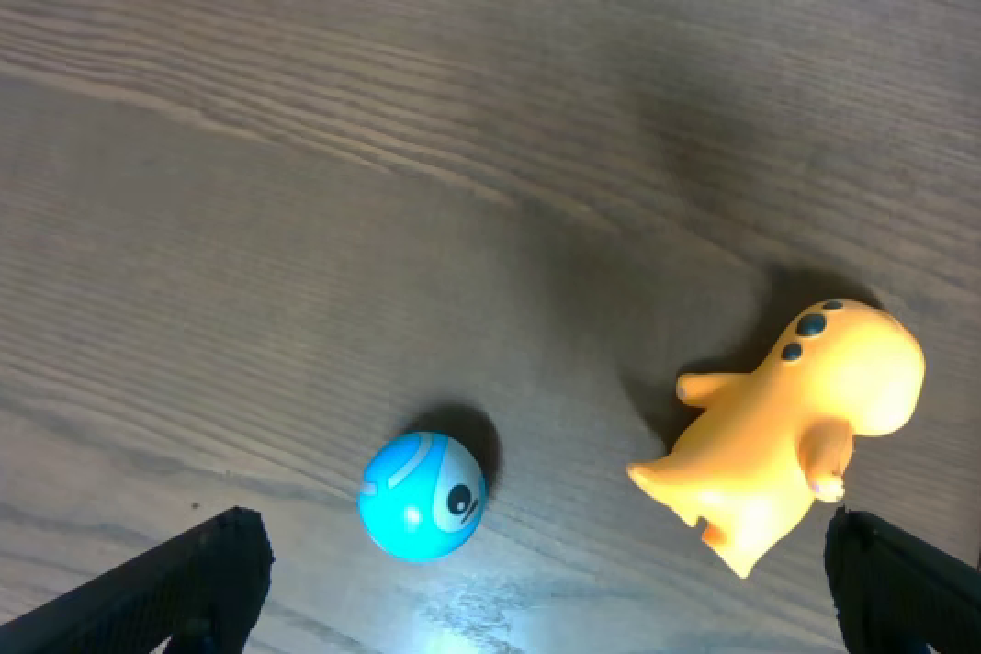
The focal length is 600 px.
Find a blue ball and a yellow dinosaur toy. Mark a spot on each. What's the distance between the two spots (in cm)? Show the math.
Blue ball: at (423, 487), depth ≈ 26.1 cm
Yellow dinosaur toy: at (759, 458), depth ≈ 25.6 cm
Gap in the image plane ≈ 14.6 cm
Depth gap = 26.1 - 25.6 = 0.5 cm
Distance = sqrt(gap in the image plane^2 + depth gap^2) = sqrt(14.6^2 + 0.5^2) = 14.6 cm
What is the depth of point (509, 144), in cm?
35.0
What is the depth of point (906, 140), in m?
0.341
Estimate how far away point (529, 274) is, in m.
0.336
